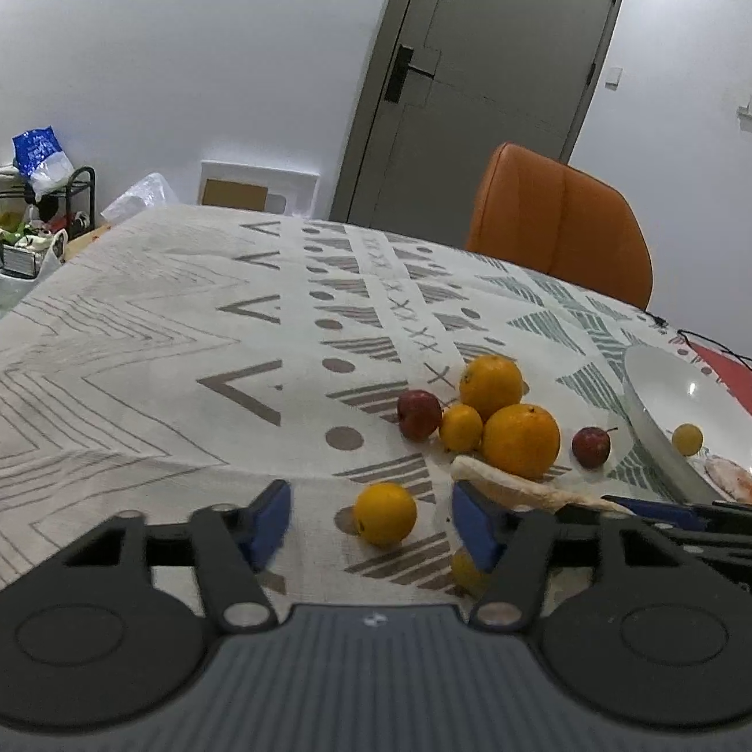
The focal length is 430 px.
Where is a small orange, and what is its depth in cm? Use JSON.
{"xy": [386, 512], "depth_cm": 15.6}
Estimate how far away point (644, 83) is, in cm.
101.6
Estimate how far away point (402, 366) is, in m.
0.26
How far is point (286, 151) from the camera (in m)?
1.42
